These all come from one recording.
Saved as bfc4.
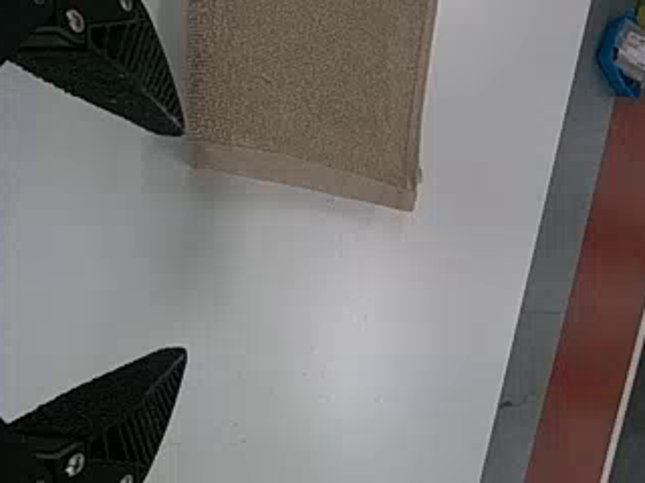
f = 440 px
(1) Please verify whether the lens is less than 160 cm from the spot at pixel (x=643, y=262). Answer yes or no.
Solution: No.
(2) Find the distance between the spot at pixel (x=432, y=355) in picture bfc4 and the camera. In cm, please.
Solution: Approx. 36.7 cm.
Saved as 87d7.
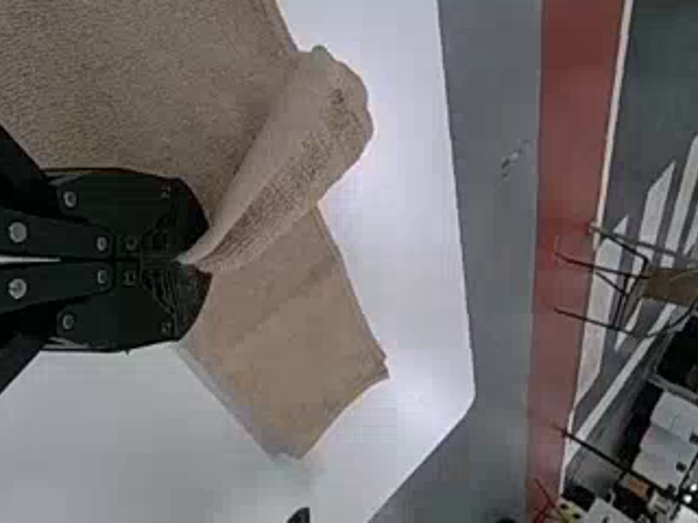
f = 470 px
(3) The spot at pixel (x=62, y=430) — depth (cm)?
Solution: Approx. 36.8 cm.
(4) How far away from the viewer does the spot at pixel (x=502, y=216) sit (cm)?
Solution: Approx. 237.1 cm.
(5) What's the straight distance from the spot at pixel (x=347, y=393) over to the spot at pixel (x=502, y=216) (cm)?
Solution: Approx. 200.0 cm.
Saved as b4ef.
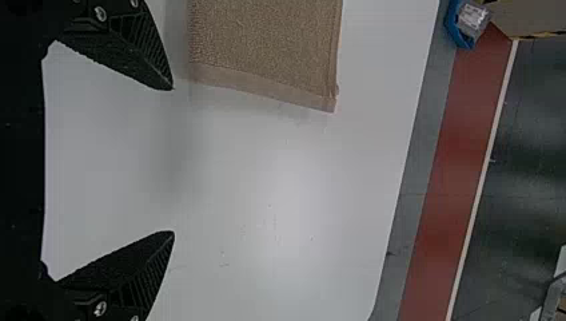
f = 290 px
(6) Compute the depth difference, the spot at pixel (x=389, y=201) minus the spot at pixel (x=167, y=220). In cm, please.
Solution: Approx. 17.5 cm.
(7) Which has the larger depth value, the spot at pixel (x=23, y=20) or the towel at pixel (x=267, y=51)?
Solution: The towel at pixel (x=267, y=51).
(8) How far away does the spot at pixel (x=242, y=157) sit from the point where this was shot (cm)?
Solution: Approx. 28.3 cm.
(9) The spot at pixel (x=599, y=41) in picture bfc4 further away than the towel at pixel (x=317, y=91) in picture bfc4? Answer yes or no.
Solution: Yes.
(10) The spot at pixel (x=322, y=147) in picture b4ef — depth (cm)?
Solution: Approx. 33.8 cm.
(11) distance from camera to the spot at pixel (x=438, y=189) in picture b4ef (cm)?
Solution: Approx. 214.5 cm.
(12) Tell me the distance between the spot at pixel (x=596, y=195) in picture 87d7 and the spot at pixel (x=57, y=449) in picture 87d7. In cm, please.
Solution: Approx. 343.7 cm.
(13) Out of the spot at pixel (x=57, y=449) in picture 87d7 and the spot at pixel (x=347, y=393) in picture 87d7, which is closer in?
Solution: The spot at pixel (x=57, y=449) in picture 87d7.
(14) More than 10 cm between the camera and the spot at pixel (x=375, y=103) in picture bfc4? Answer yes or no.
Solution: Yes.
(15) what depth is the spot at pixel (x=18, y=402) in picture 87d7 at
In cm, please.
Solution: Approx. 33.8 cm.
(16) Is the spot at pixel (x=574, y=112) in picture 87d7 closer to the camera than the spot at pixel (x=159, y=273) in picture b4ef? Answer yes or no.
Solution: No.
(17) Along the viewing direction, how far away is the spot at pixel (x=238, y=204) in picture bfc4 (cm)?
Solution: Approx. 26.4 cm.
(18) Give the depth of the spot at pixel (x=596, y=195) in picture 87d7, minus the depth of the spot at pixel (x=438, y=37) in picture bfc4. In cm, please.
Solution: 283.9 cm.
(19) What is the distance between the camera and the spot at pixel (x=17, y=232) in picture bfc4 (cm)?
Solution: Approx. 21.6 cm.
